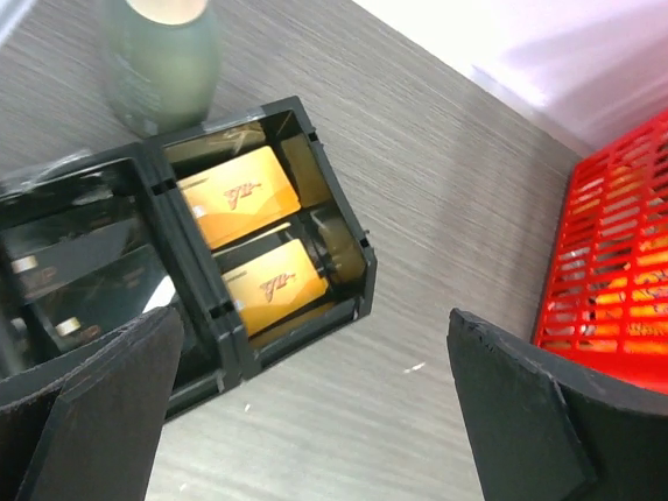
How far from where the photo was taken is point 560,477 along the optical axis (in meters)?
0.081

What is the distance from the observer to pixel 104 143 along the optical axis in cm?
36.2

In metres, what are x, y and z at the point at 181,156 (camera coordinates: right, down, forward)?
(-0.110, -0.067, 0.327)

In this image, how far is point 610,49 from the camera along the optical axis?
1.581ft

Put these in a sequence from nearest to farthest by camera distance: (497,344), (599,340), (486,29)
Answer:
(497,344) → (599,340) → (486,29)

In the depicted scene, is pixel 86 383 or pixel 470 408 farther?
pixel 470 408

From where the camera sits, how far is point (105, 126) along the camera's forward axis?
0.365 m

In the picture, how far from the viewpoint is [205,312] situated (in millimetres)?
289

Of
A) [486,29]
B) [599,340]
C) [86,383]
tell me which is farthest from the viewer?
[486,29]

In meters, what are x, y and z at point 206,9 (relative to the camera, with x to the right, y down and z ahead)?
(-0.074, -0.141, 0.268)

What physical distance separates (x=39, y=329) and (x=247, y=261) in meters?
0.156

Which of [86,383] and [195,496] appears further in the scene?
[195,496]

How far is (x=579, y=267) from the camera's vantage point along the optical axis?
1.520 ft

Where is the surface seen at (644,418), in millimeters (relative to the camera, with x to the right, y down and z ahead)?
(41, 22, 60)

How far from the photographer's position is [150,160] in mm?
296

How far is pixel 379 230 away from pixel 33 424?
15.21 inches

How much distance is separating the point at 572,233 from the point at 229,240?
1.218ft

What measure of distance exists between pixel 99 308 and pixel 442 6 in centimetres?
44.9

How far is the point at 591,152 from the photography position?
58.9 centimetres

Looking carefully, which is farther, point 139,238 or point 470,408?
point 139,238

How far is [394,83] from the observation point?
488 millimetres

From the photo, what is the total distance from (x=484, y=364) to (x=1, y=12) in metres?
0.441

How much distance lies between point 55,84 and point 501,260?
0.446 m
